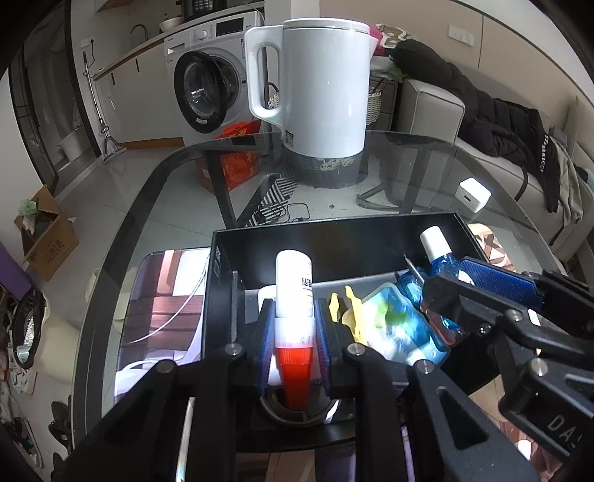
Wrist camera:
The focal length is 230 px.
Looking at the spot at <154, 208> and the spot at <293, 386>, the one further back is the spot at <154, 208>.
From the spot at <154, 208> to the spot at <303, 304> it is twenty-nine centimetres.
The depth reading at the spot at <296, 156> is thirty-four centimetres.
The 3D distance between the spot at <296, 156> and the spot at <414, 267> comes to twenty-five centimetres.
